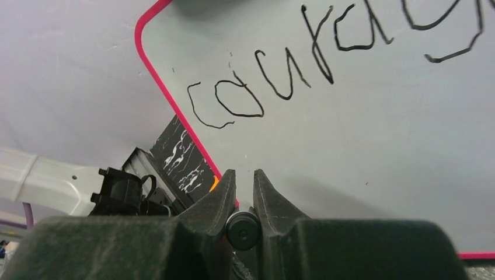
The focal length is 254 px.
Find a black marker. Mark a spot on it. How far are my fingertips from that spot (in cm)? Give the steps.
Where the fingertips would meet: at (234, 172), depth ≈ 14.9 cm
Black marker: at (242, 230), depth ≈ 8.8 cm
Forward = object depth - fingertip depth = 8.8 - 14.9 = -6.1 cm
Right of the fingertips ≈ 0.6 cm
Down from the fingertips ≈ 1.3 cm
Straight-line distance = √(forward² + right² + down²) = √((-6.1)² + 0.6² + 1.3²) = 6.3 cm
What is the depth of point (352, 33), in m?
0.16
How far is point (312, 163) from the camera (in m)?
0.20
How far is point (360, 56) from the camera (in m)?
0.16
